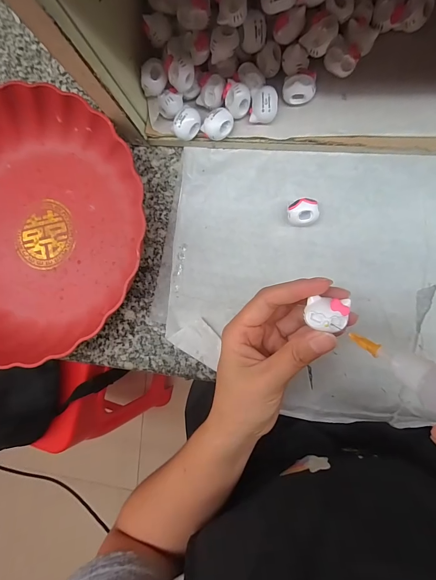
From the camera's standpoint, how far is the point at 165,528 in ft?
0.837

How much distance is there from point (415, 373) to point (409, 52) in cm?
25.9

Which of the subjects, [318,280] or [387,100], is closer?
[318,280]

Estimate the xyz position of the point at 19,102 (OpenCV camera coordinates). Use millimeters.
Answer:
(-180, -171, 279)

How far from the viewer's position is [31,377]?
0.547 meters

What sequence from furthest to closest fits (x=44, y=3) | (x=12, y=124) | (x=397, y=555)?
(x=12, y=124), (x=397, y=555), (x=44, y=3)

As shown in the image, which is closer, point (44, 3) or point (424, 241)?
point (44, 3)

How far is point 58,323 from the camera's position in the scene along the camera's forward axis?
0.302 m

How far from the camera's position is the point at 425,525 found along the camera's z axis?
0.187m

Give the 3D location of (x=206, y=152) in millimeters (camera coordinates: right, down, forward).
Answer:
(-11, -128, 284)

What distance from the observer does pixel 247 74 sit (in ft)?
0.805

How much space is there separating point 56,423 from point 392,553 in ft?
1.944

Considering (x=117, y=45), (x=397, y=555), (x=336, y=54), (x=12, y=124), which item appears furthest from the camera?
(x=12, y=124)

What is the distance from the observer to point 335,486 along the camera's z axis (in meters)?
0.223

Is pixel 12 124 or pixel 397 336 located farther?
pixel 12 124

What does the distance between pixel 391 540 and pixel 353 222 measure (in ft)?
0.729

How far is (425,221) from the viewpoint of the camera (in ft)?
0.833

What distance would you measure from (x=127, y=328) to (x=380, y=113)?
28.7 centimetres

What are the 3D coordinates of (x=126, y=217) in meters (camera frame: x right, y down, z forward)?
(-0.088, -0.070, 0.295)

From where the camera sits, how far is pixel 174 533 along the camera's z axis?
25.1 cm

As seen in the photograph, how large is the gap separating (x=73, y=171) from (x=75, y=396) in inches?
17.81

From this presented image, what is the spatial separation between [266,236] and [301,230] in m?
0.031

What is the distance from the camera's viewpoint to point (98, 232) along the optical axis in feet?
0.994
